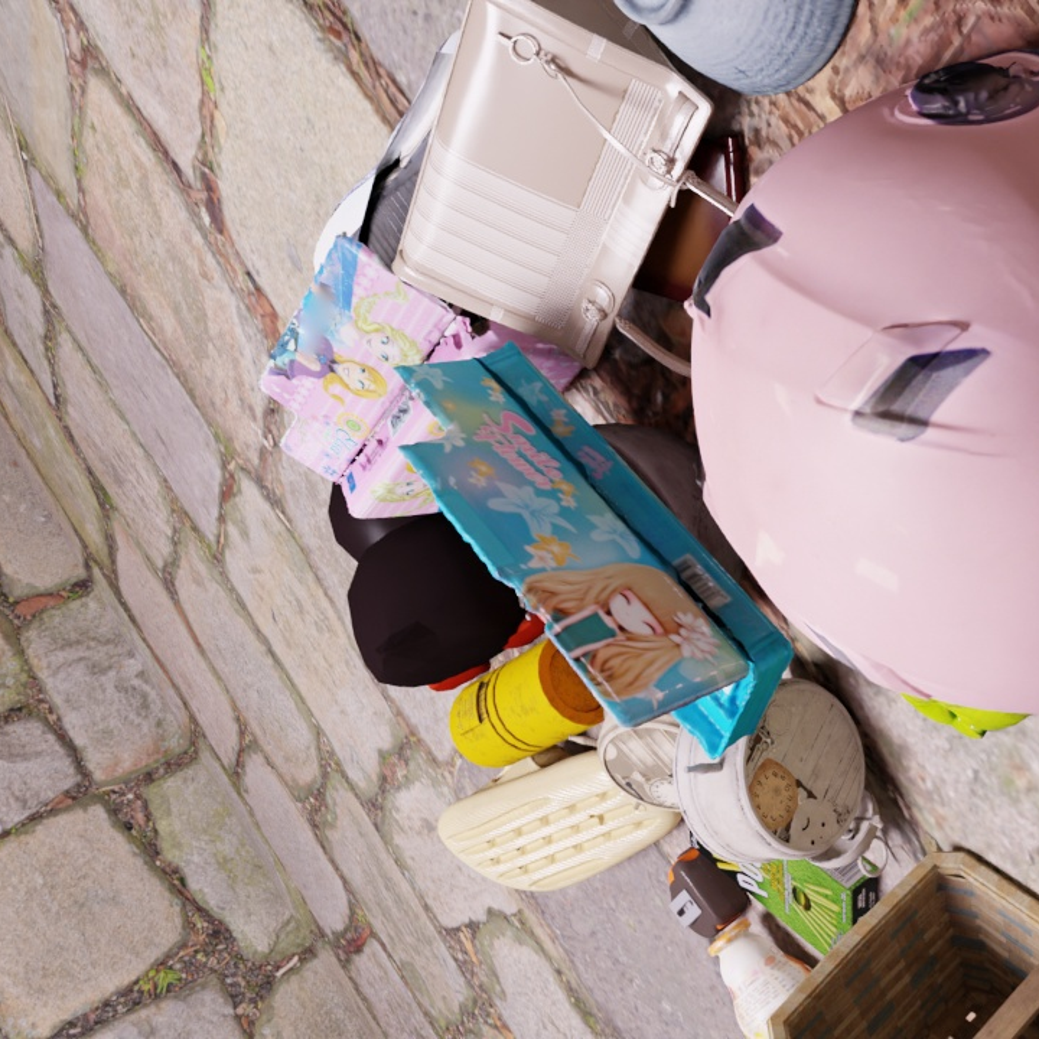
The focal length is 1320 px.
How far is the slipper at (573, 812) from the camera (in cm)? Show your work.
Opposite edges: (437, 833), (680, 816)
Physical size across the view ≈ 18.7 cm
Size in pixels = √((680 − 437)² + (833 − 816)²) = 244 px
Depth = focal length × physical size / size in pixels = 1320 × 18.7 / 244 = 101.2 cm
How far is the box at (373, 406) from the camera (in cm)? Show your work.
Opposite edges: (330, 245), (576, 376)
Physical size across the view ≈ 16.8 cm
Size in pixels = √((576 − 330)² + (376 − 245)²) = 279 px
Depth = focal length × physical size / size in pixels = 1320 × 16.8 / 279 = 79.5 cm
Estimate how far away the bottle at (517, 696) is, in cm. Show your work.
Opposite edges: (456, 746), (579, 677)
Physical size across the view ≈ 10.3 cm
Size in pixels = √((579 − 456)² + (746 − 677)²) = 141 px
Depth = focal length × physical size / size in pixels = 1320 × 10.3 / 141 = 96.4 cm
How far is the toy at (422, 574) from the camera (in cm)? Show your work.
Opposite edges: (330, 490), (488, 665)
Physical size across the view ≈ 17.1 cm
Size in pixels = √((488 − 330)² + (665 − 490)²) = 236 px
Depth = focal length × physical size / size in pixels = 1320 × 17.1 / 236 = 95.6 cm
